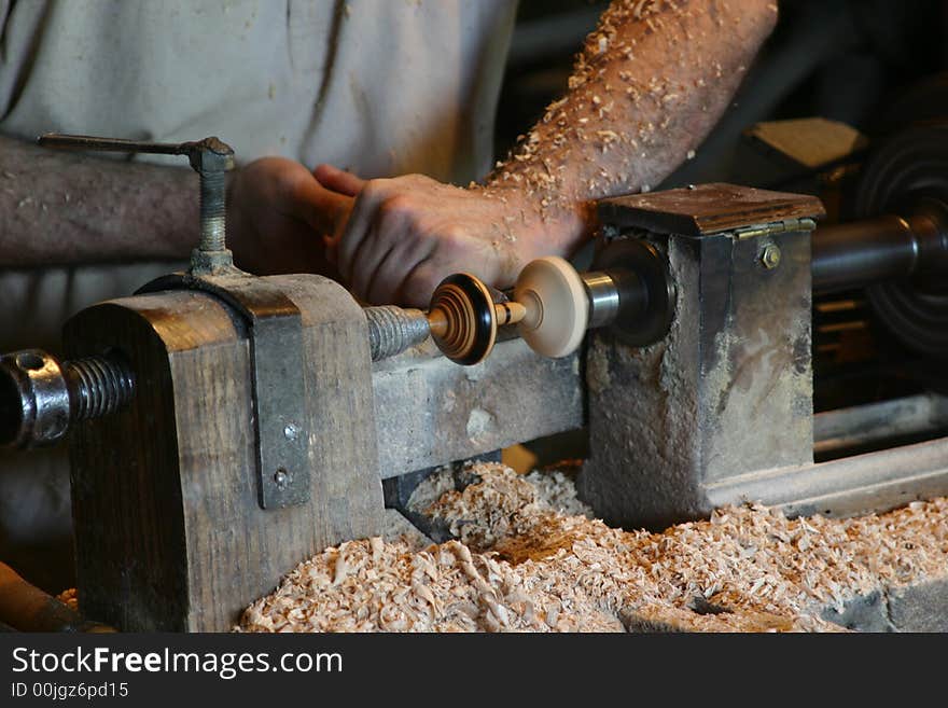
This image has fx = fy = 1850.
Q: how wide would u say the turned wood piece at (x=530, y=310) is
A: ~1.5 inches
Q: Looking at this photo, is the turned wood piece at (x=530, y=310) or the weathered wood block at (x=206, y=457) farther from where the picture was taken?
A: the turned wood piece
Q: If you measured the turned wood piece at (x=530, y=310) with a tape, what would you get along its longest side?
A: ~3.2 inches
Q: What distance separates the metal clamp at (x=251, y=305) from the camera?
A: ~31.2 inches
